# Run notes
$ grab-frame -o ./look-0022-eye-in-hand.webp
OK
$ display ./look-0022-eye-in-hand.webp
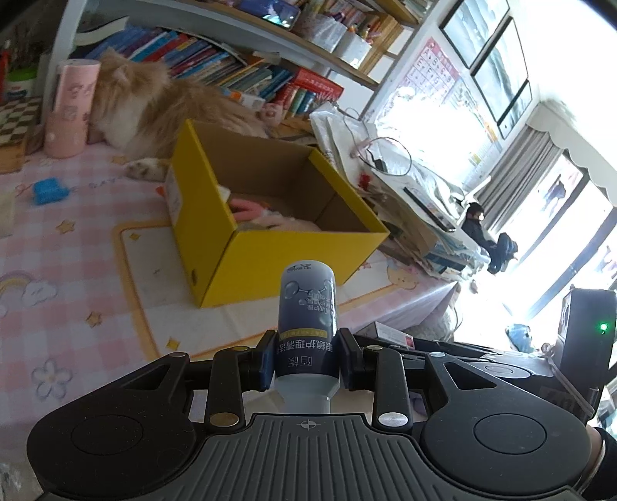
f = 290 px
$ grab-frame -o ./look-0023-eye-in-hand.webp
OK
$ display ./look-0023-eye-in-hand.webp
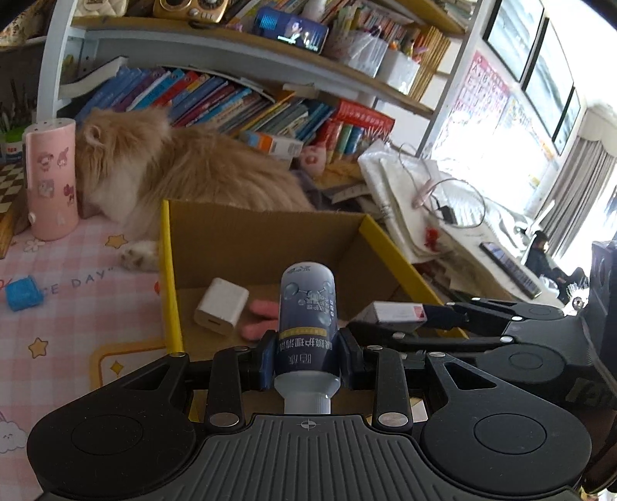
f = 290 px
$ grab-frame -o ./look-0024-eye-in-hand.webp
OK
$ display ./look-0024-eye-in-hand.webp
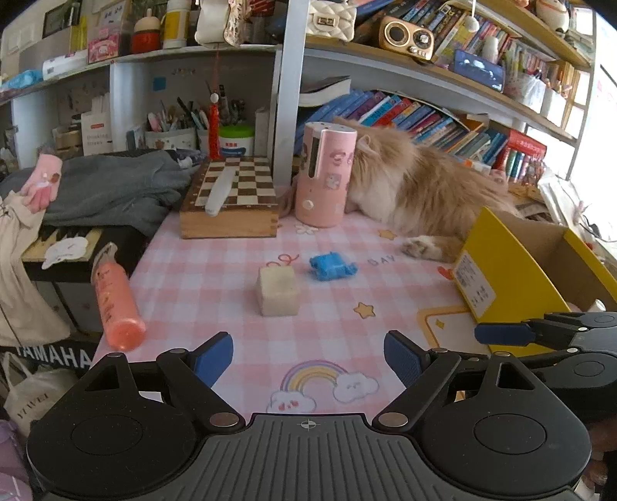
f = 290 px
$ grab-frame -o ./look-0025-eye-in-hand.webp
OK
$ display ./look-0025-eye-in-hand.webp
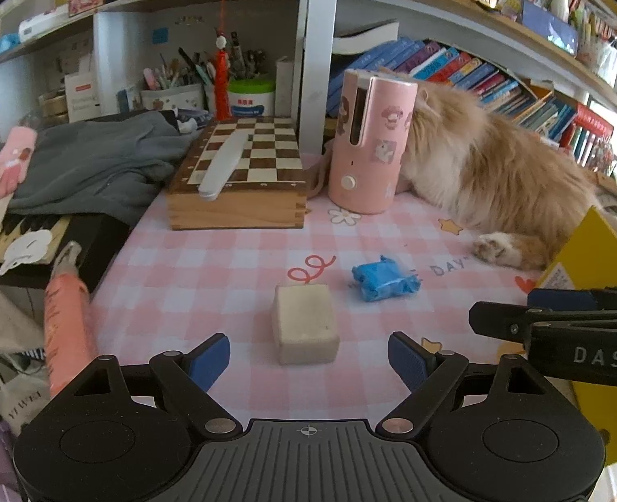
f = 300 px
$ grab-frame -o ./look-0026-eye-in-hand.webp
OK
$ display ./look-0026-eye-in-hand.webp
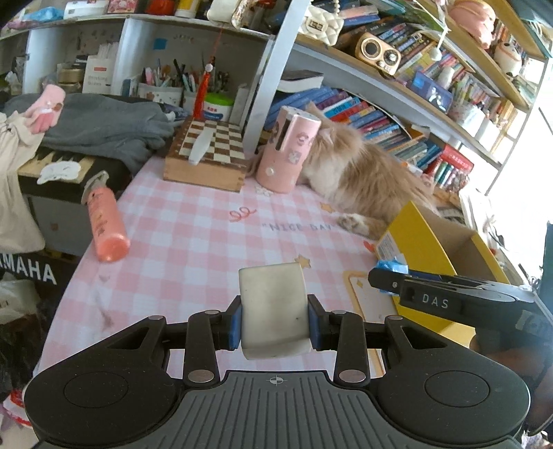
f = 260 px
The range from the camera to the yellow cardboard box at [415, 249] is 14 in.
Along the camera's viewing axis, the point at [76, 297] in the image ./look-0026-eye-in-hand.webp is 8 in out.
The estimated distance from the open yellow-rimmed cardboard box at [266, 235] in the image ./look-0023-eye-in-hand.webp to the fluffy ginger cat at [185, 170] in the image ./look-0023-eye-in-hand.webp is 7 in.
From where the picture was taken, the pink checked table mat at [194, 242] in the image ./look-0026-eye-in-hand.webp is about 13 in away.
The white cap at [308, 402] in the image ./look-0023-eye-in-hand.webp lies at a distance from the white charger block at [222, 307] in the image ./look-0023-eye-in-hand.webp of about 7 in.
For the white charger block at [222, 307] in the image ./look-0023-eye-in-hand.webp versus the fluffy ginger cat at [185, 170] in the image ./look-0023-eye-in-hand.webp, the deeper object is the fluffy ginger cat.
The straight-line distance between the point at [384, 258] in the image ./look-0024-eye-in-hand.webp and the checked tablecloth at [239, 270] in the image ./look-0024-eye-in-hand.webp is 8 in.
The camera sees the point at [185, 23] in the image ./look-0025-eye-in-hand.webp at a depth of 21 in.
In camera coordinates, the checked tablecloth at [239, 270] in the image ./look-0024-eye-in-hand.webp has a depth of 14 in.
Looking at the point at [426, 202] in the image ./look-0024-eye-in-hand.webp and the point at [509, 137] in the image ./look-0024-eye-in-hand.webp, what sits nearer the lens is the point at [426, 202] in the image ./look-0024-eye-in-hand.webp.
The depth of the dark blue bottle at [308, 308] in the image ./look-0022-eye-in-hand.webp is 5 in.
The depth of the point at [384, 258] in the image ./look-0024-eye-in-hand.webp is 16 in.
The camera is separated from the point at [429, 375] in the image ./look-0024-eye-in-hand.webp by 3 in.
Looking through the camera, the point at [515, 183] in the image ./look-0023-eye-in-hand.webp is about 69 in away.
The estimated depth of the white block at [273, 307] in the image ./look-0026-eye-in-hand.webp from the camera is 5 in.
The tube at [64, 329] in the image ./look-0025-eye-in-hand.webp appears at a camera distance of 6 in.
